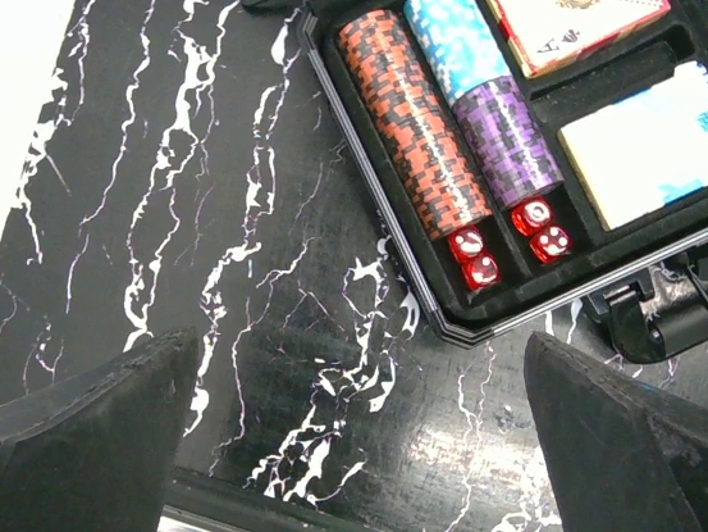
[INFO] pixel (232,101) depth estimate: 37 cm
[INFO] true distance pixel (177,131) to pixel (313,178): 10 cm
[INFO] pixel (177,131) depth estimate: 37 cm
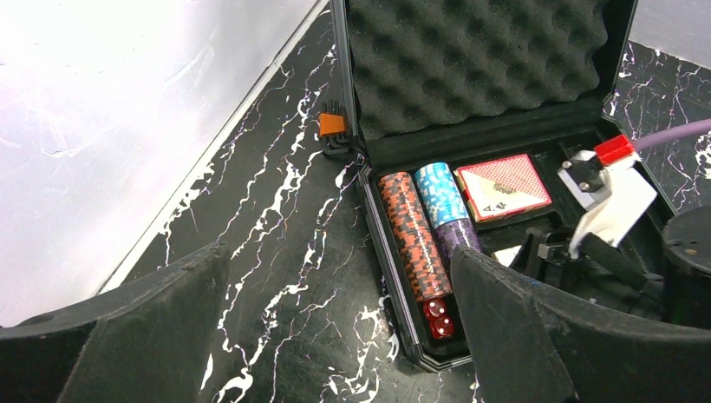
[INFO] pixel (411,32) depth estimate: 37 cm
[INFO] true distance pixel (190,341) to pixel (460,100): 38 cm
[INFO] pixel (316,154) depth estimate: 46 cm
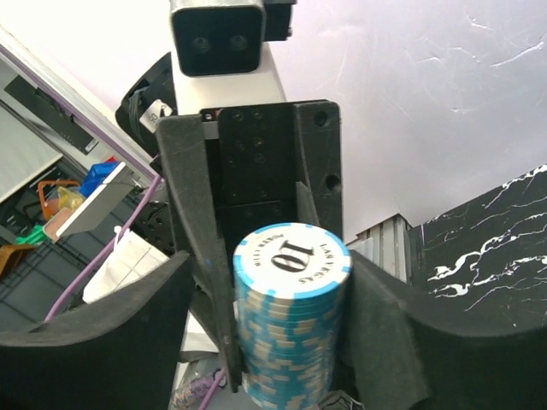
[INFO] pixel (43,38) depth estimate: 59 cm
[INFO] true distance pixel (9,187) to pixel (145,237): 299 cm
[INFO] pixel (467,207) depth estimate: 56 cm
